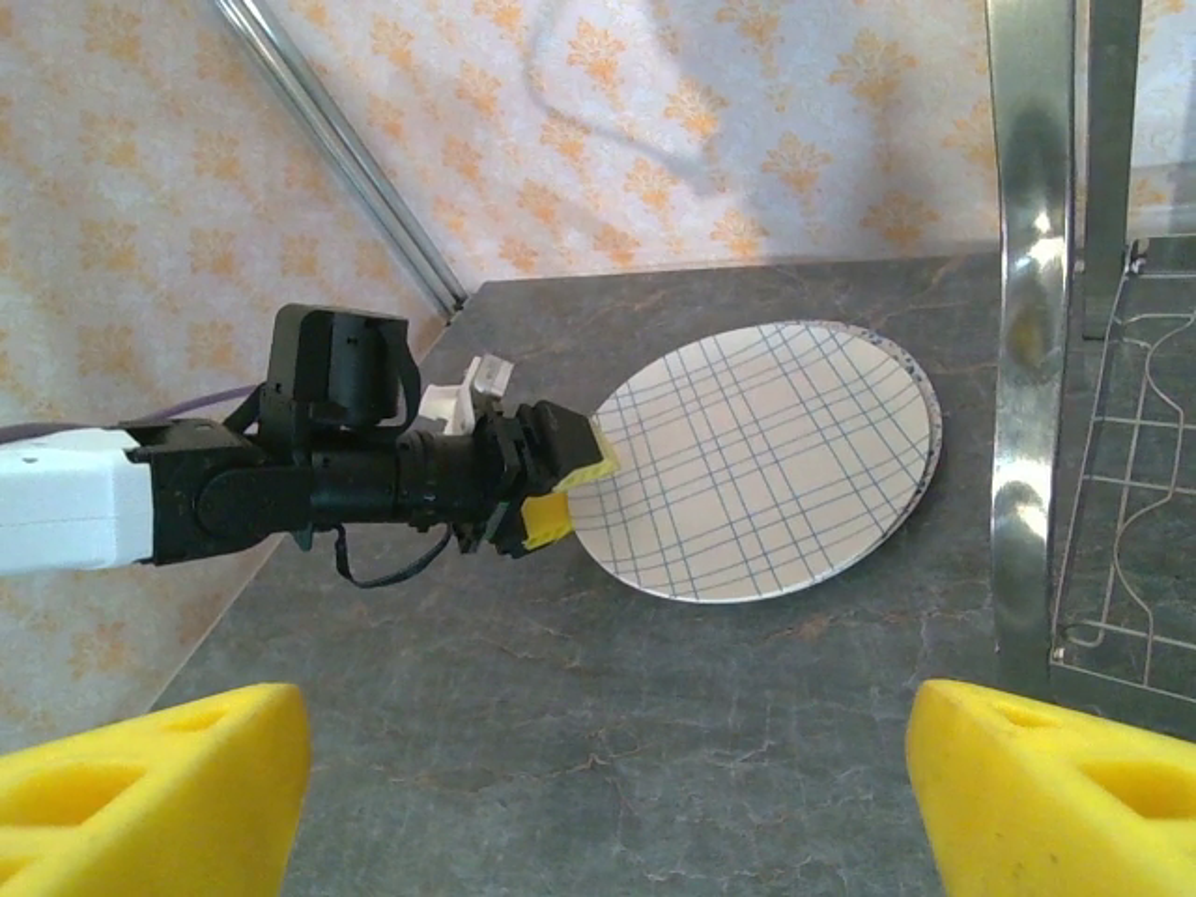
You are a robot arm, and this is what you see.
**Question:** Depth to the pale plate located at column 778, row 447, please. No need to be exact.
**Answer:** 20 inches

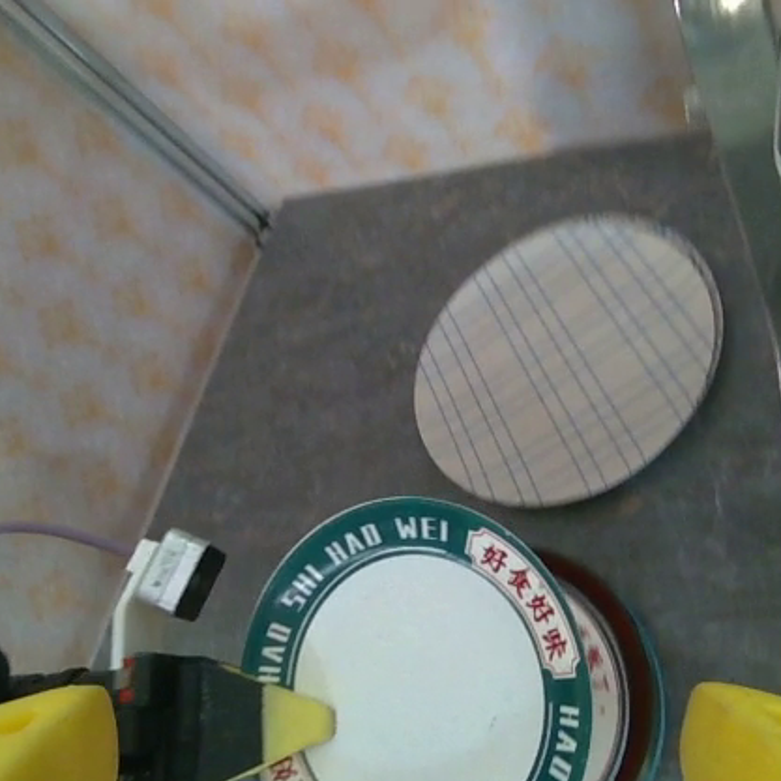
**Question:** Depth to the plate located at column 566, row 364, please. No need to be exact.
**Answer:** 23 inches

